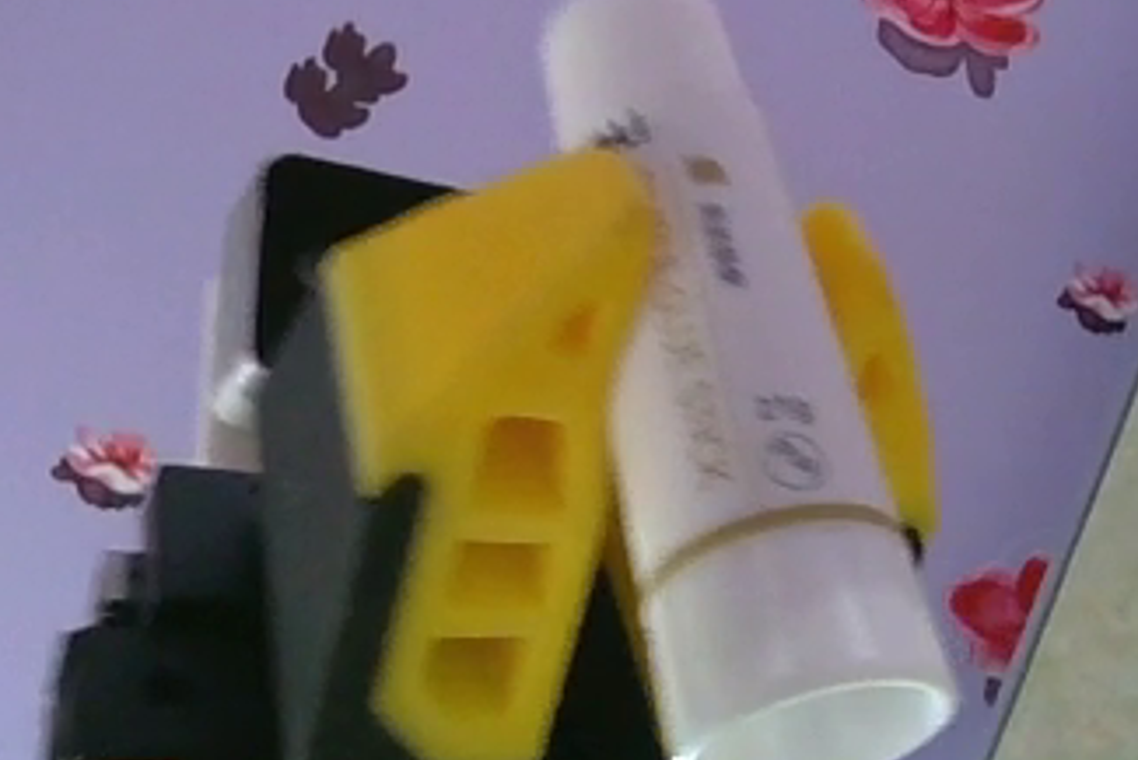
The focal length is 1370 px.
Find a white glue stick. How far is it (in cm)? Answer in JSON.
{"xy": [800, 674], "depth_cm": 11.0}
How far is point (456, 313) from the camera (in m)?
0.13
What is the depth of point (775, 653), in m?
0.11
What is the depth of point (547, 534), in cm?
13.5
